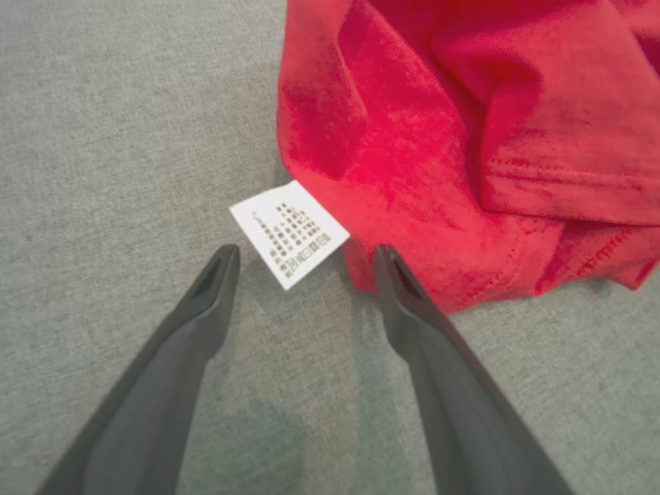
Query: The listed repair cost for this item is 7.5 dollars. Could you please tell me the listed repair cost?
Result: The listed repair cost is 7.5 dollars.
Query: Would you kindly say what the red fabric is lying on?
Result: The red fabric is lying on a grey, textured surface.
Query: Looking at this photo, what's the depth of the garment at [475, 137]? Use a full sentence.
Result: The distance from the camera to the garment at [475, 137] is 12.9 centimetres.
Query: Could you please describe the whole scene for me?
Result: A piece of red fabric lies folded and rumpled on a grey, textured surface, with a small white printed tag at its edge. Two dark gripper fingers reach in from the bottom of the view, on either side of the tag.
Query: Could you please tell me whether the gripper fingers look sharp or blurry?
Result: They look somewhat blurry.
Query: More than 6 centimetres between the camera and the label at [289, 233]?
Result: yep
